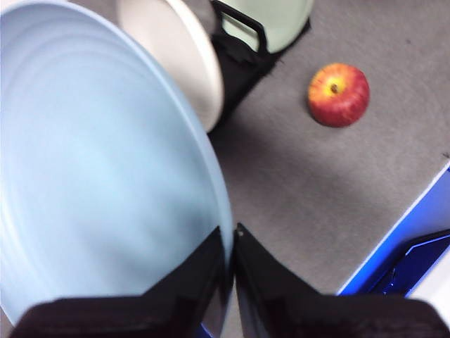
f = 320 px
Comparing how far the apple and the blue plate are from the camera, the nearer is the blue plate.
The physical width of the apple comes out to 71 mm.
